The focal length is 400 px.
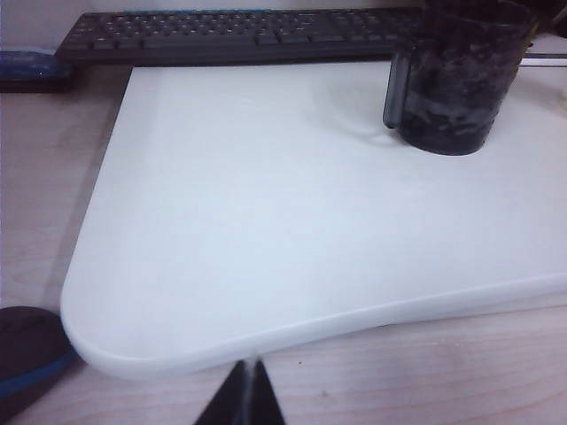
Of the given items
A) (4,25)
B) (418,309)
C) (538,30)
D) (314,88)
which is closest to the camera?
(418,309)

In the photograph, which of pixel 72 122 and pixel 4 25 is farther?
pixel 4 25

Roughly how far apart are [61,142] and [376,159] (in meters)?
0.30

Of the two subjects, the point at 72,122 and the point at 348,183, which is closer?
the point at 348,183

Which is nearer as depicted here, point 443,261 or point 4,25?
point 443,261

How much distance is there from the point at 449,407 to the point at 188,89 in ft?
1.07

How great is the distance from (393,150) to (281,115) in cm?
10.1

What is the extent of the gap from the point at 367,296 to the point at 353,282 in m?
0.01

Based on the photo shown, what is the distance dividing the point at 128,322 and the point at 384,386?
0.436 ft

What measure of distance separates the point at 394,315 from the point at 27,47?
21.02 inches

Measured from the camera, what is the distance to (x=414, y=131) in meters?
0.32

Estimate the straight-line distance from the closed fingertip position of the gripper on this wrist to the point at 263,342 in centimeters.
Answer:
9.6

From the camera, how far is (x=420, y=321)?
241 mm

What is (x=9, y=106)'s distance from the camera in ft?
1.43

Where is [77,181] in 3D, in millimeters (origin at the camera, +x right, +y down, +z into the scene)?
(-183, -27, 347)

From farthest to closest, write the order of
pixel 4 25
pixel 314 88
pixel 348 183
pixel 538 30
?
pixel 538 30 > pixel 4 25 > pixel 314 88 > pixel 348 183

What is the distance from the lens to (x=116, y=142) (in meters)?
0.30

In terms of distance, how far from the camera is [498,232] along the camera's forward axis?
0.25m

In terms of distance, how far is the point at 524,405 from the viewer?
0.21 m

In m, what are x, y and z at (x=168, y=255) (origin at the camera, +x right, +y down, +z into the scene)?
(-0.067, 0.023, 0.220)

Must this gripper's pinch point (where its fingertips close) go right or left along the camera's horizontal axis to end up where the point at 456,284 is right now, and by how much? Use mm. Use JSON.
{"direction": "right", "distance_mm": 98}

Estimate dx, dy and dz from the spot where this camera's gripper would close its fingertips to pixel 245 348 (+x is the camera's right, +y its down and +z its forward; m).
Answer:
(-0.012, 0.025, 0.092)

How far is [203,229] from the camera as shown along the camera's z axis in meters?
0.24

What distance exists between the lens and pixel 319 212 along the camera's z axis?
0.26m

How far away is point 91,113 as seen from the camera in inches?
17.14

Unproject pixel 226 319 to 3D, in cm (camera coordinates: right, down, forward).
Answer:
(-3.1, 5.0, 19.2)

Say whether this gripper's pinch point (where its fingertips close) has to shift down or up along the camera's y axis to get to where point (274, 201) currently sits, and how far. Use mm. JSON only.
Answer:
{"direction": "up", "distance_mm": 46}
